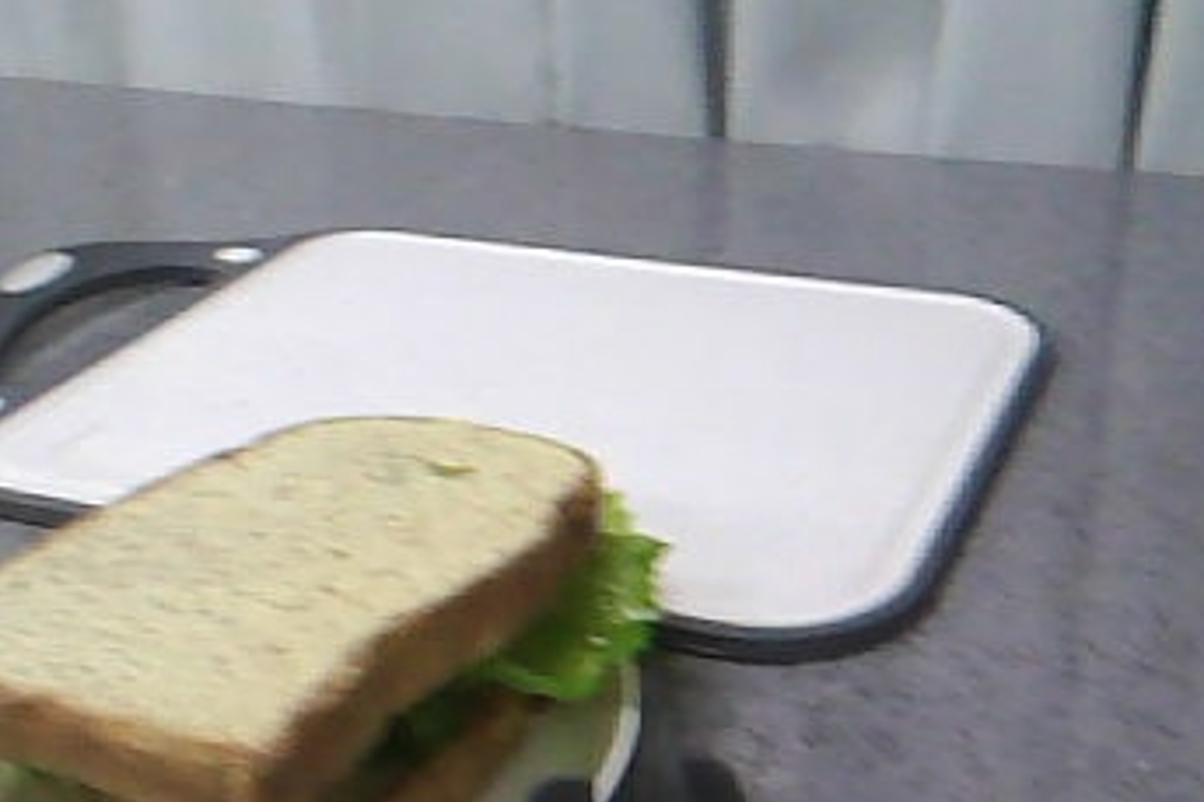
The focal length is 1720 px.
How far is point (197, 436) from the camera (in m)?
0.554
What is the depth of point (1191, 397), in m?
0.563
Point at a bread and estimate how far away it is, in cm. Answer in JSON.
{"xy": [197, 649], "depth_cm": 33.0}
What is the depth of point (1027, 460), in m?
0.526
